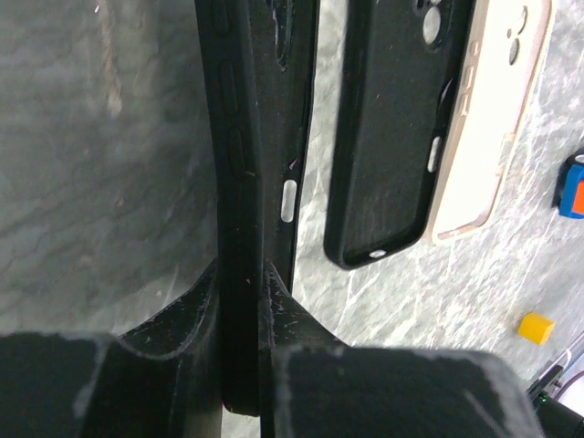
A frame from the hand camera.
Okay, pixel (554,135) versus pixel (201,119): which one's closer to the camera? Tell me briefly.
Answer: Pixel (201,119) is the nearer one.
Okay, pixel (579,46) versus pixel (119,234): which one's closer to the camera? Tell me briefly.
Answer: Pixel (119,234) is the nearer one.
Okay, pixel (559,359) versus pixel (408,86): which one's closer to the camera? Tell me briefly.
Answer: Pixel (408,86) is the nearer one.
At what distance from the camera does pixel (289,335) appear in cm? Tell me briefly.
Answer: That's 8.0 centimetres.
